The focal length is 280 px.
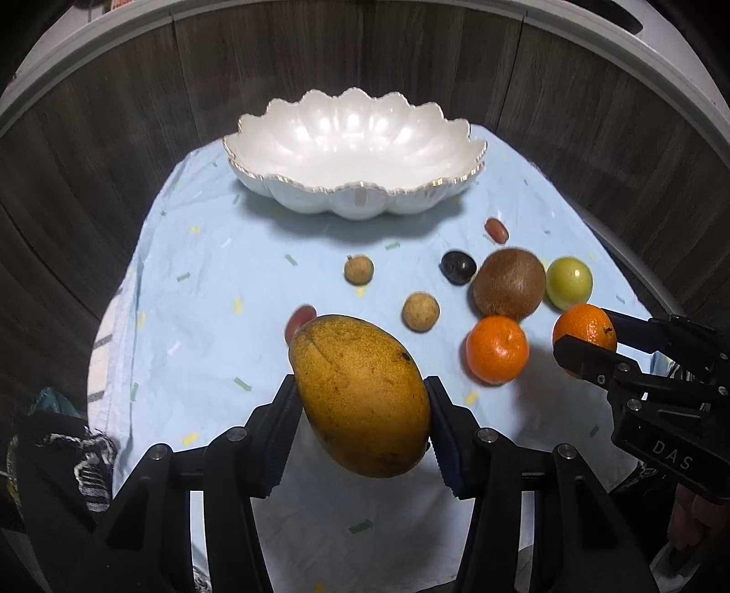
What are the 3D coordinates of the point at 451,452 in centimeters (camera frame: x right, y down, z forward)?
(2.6, 4.2, 7.1)

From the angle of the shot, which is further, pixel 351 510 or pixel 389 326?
pixel 389 326

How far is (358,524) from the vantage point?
127mm

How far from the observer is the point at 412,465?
0.300 feet

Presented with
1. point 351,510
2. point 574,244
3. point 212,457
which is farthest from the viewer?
point 574,244

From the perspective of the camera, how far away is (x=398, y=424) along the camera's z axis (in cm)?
8.7

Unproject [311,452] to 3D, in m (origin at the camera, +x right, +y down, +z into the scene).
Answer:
(-0.030, 0.085, 0.150)

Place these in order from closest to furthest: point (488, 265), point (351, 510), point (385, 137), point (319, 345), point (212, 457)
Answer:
point (212, 457), point (319, 345), point (351, 510), point (488, 265), point (385, 137)

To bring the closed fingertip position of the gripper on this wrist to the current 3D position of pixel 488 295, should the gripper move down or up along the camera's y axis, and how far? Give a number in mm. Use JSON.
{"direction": "up", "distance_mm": 44}

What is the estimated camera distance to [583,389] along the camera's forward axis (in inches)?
6.61

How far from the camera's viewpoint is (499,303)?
17.7 cm

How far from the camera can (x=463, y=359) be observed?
7.31 inches

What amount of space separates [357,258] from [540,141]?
47.3 centimetres

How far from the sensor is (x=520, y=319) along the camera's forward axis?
180 millimetres

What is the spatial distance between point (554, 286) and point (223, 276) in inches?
11.13

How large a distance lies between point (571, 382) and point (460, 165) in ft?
0.80

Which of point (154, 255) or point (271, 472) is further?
point (154, 255)

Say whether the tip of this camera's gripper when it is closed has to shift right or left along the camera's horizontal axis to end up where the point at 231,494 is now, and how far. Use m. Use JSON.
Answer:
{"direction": "left", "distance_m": 0.030}

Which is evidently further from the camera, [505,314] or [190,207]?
[190,207]

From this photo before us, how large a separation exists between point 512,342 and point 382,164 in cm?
26.3

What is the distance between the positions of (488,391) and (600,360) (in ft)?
0.28

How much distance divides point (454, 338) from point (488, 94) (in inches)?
20.18

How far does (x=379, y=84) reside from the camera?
0.53m

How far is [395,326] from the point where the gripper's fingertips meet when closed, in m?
0.08

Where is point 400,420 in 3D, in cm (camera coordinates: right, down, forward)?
(1.3, 3.7, 8.8)

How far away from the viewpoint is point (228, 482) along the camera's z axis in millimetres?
53

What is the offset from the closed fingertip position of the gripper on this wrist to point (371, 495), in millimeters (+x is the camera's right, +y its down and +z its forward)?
(6, 73, 6)
